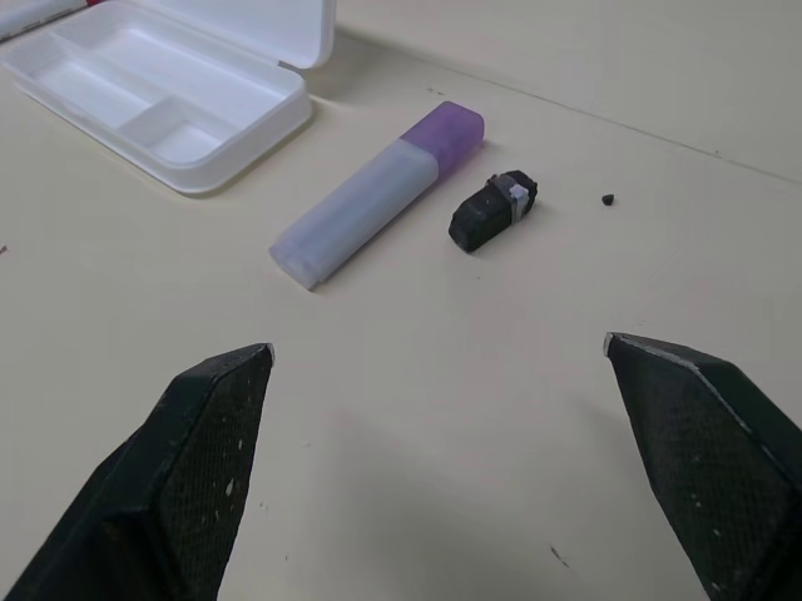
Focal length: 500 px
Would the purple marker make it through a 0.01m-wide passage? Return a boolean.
false

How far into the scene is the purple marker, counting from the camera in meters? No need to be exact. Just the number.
0.20

